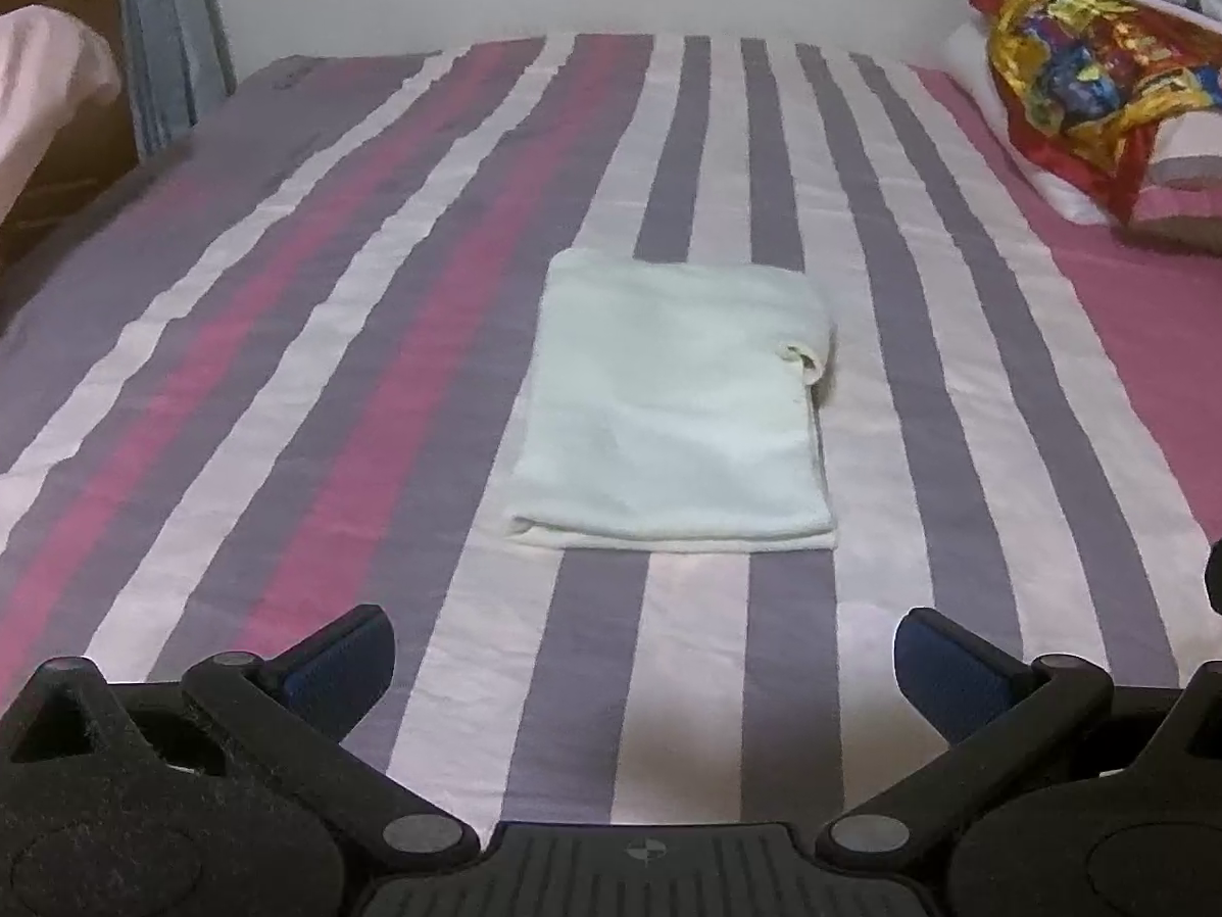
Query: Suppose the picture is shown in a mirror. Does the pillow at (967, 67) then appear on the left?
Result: yes
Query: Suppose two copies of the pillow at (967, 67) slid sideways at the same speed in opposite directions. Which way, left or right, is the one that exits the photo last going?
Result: left
